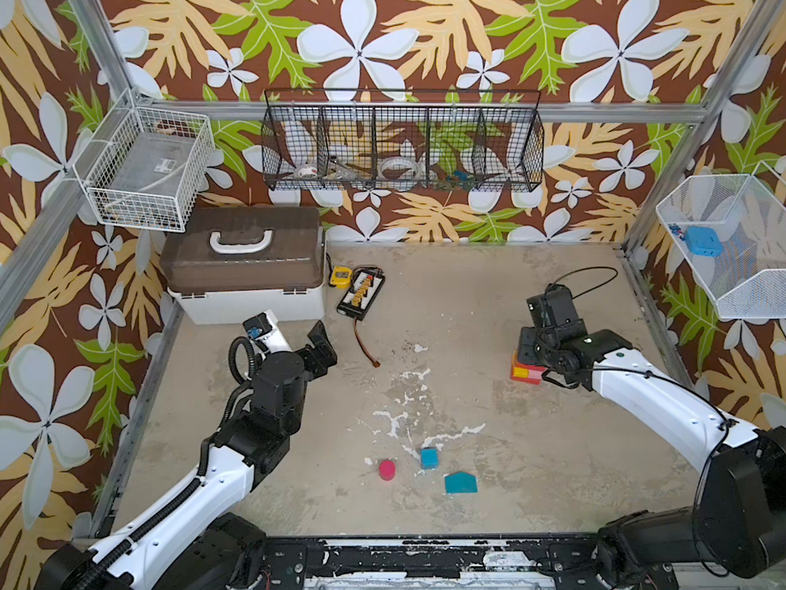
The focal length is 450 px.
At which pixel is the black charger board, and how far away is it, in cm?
(368, 280), 112.8 cm
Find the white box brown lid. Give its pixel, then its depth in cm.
(281, 259), 89.0 cm
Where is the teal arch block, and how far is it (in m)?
(457, 482), 0.851 m
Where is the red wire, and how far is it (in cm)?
(375, 362), 100.1 cm
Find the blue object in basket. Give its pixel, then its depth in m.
(705, 241), 0.874 m
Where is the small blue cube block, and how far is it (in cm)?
(431, 458), 86.9 cm
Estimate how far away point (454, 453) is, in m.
0.881
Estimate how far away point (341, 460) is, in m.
0.875
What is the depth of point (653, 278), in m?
1.187
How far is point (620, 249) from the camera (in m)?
1.255
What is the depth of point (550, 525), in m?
0.803
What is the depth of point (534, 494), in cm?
83.6
